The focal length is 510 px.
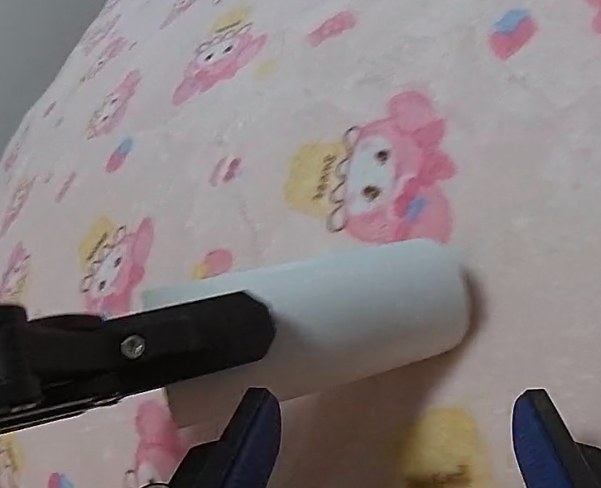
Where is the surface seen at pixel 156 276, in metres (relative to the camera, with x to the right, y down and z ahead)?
(-0.085, 0.018, 0.294)

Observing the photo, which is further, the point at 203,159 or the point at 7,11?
the point at 7,11

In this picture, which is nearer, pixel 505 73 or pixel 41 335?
pixel 41 335

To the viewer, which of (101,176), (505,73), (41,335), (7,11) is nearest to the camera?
(41,335)

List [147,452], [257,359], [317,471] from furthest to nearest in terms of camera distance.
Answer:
[147,452] → [317,471] → [257,359]

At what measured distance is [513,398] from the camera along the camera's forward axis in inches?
5.88

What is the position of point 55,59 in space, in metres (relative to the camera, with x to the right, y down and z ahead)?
(-1.051, -0.757, 1.864)

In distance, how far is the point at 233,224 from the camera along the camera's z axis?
27.3 centimetres

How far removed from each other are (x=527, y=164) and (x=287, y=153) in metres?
0.133

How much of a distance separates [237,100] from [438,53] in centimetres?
14.0

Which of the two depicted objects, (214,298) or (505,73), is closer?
(214,298)

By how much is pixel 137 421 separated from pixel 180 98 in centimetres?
24.0

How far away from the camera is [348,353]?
14.7cm

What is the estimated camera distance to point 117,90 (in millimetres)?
497

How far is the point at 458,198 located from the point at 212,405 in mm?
126

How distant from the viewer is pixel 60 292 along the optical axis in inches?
14.47

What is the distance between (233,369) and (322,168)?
0.472 ft

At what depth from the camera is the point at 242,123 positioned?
0.312 m

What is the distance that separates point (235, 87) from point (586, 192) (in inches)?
9.69

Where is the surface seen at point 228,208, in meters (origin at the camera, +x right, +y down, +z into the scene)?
(-0.040, -0.020, 0.281)

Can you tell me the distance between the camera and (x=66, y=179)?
1.528 feet

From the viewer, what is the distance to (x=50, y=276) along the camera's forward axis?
391 mm

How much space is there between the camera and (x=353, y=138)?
25.2cm
